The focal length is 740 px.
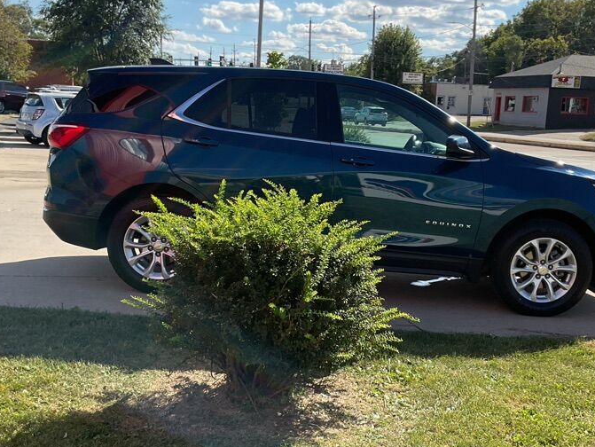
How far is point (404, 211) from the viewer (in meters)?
5.89

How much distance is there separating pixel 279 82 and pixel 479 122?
55.6 metres

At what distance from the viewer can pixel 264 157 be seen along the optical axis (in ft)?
19.7

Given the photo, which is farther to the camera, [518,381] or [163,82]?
[163,82]

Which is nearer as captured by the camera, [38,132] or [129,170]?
[129,170]

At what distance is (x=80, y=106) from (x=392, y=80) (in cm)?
7383

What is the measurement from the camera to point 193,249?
362 centimetres

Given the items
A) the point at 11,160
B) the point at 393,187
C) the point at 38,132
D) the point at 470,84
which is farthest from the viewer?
the point at 470,84

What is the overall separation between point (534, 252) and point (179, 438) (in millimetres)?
3625

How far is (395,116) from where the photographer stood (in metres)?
6.08

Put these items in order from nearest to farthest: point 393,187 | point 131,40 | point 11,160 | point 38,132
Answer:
point 393,187 < point 11,160 < point 38,132 < point 131,40

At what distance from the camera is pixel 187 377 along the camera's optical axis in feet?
14.2

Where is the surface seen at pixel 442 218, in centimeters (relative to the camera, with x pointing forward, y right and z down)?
(590, 117, -4)

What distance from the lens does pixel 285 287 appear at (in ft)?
11.5

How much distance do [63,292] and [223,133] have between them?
6.16 feet

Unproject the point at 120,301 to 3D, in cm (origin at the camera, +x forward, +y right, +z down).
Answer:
(605, -143, 63)

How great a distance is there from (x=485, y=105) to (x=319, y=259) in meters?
78.2

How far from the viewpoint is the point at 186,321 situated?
3635mm

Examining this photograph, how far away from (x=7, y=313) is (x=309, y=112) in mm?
2773

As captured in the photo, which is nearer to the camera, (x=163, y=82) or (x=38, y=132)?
(x=163, y=82)

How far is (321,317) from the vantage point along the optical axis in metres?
3.51

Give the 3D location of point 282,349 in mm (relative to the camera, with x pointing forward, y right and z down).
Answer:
(3548, -72, 611)

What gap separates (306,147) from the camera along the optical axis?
19.7ft
